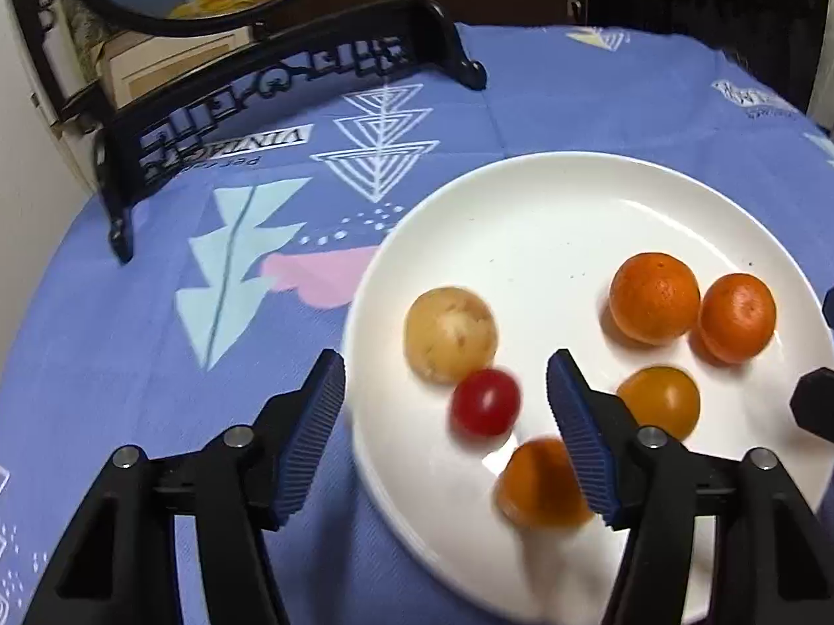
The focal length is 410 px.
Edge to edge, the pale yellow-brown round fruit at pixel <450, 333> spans 0.040 m.
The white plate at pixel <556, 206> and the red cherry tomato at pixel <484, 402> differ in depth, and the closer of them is the red cherry tomato.
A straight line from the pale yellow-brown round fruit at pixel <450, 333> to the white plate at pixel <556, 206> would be 0.119 m long.
